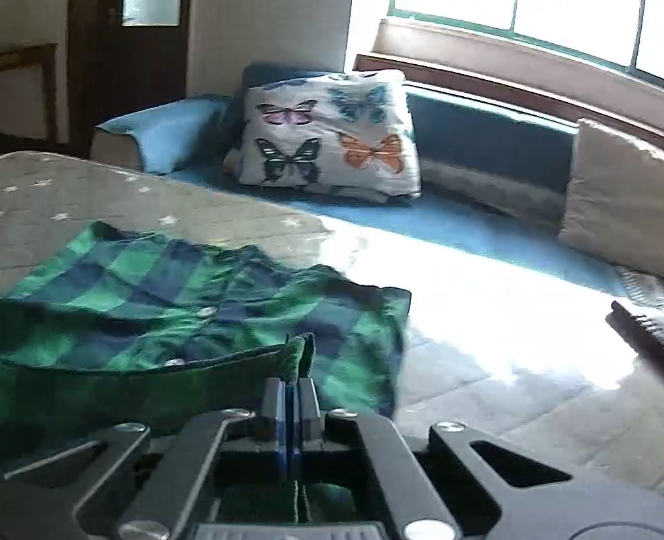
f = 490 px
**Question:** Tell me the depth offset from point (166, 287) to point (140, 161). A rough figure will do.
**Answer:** 1.0 meters

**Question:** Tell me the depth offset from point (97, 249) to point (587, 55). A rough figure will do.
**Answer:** 1.7 meters

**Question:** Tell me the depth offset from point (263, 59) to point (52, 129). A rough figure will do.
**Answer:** 0.5 meters

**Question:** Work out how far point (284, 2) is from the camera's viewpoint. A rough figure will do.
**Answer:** 1.9 meters

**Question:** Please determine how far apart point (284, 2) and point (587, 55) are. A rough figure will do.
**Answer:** 1.6 meters

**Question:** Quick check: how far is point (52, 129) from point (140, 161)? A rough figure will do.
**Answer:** 1.7 meters

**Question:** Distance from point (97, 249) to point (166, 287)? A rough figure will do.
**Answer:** 0.1 meters

